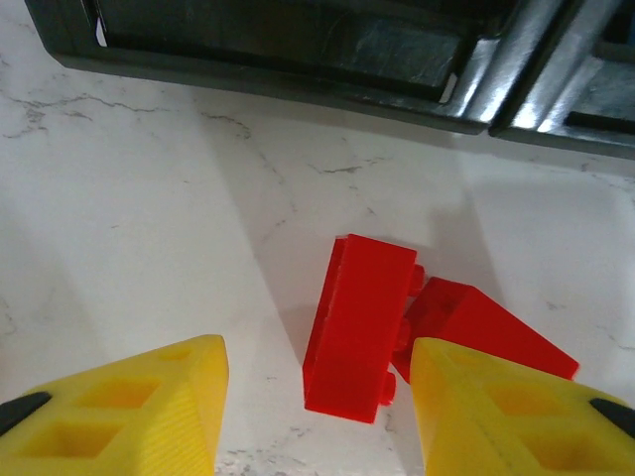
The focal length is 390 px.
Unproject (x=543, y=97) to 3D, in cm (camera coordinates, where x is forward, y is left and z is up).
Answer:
(9.8, -5.8, 3.5)

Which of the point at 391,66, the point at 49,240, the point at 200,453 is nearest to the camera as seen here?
the point at 200,453

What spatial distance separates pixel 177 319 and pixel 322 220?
0.060 m

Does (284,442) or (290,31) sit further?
(284,442)

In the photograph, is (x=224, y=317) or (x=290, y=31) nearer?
(x=290, y=31)

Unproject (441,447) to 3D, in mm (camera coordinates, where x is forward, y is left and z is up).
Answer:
(74, -24, -41)

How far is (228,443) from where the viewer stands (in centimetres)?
13.1

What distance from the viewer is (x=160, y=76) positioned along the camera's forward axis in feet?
0.346

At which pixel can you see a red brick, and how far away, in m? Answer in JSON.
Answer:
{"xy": [359, 328], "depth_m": 0.103}

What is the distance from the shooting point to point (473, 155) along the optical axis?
0.137m

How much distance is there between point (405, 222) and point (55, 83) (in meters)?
0.128

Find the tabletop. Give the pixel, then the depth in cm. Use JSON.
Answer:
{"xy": [150, 228], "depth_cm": 13.0}

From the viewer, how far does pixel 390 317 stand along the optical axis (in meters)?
0.103

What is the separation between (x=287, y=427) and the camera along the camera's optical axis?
0.434ft

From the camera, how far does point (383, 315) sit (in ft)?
0.337

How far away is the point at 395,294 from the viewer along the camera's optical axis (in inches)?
4.05

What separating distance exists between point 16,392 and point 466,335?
5.66 inches

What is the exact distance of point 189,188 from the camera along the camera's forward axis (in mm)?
131

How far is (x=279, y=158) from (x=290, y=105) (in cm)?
1.9
